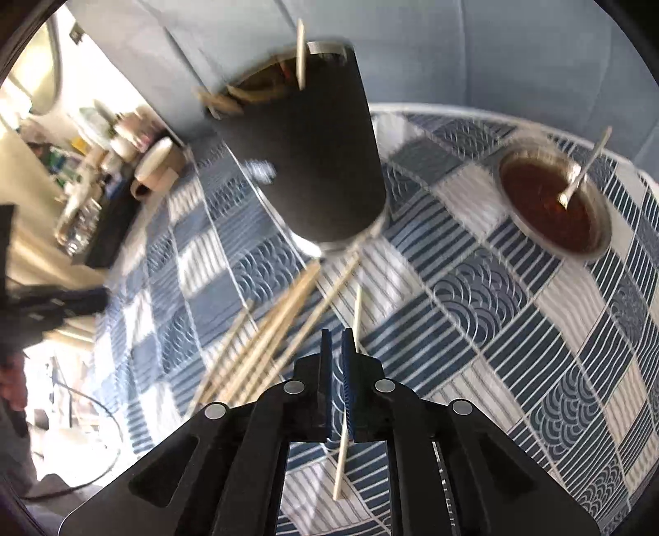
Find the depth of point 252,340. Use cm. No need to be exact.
23 cm

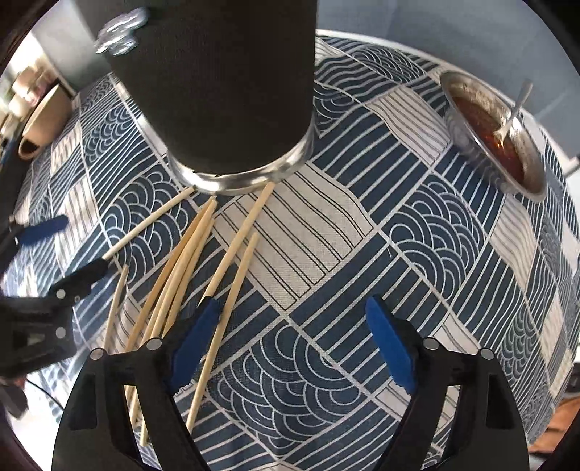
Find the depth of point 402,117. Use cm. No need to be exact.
15 cm

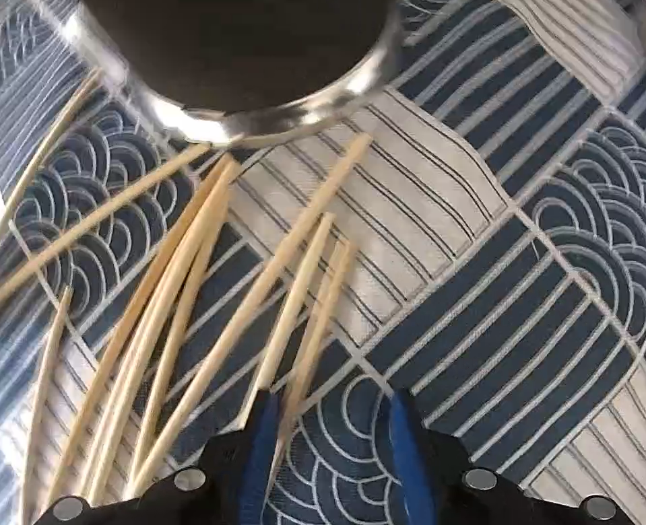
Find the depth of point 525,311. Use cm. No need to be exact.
10 cm

